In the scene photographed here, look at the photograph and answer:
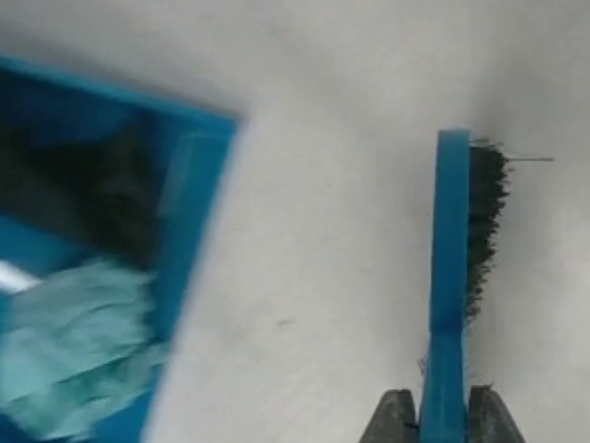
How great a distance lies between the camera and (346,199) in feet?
0.86

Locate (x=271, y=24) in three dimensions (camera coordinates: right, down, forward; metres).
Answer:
(-0.005, -0.057, 0.259)

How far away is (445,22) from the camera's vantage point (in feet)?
0.81

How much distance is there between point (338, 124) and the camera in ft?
0.85

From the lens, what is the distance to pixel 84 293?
276 mm

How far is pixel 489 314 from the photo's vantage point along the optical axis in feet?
0.85

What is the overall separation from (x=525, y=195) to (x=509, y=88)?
0.105 feet

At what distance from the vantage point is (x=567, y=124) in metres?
0.24

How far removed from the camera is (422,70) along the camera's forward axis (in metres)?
0.25

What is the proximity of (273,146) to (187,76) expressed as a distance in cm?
3.2

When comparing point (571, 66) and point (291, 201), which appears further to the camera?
point (291, 201)

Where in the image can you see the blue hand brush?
(453, 271)

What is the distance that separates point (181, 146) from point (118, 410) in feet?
0.29

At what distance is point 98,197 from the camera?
0.27 metres

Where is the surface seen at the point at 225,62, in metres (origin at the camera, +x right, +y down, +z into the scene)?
(-0.019, -0.046, 0.264)

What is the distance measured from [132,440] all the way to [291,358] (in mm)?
62

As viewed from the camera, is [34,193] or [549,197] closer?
[549,197]
